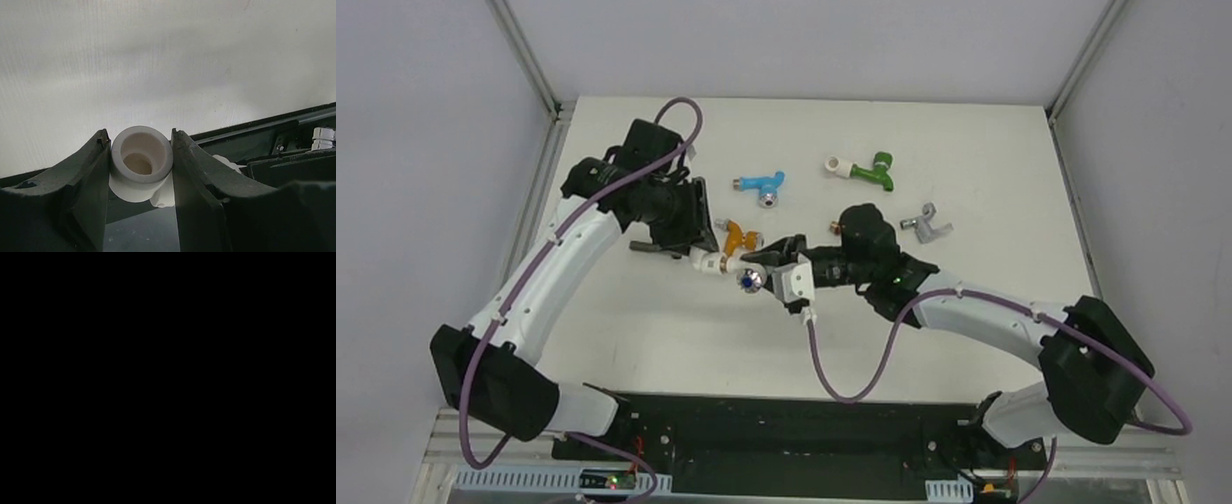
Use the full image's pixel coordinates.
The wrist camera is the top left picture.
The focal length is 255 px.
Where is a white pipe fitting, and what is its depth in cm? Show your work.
Location: (141, 163)
Edge pixels: (141, 126), (141, 202)
Span in pixels = 202 − 126 = 76 px
Real span ≈ 4.2 cm
Distance = focal length × real span ÷ span in pixels = 255 × 4.2 ÷ 76 = 14.1 cm
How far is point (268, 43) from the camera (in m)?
0.403
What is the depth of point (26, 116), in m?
0.320
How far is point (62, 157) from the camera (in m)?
0.371
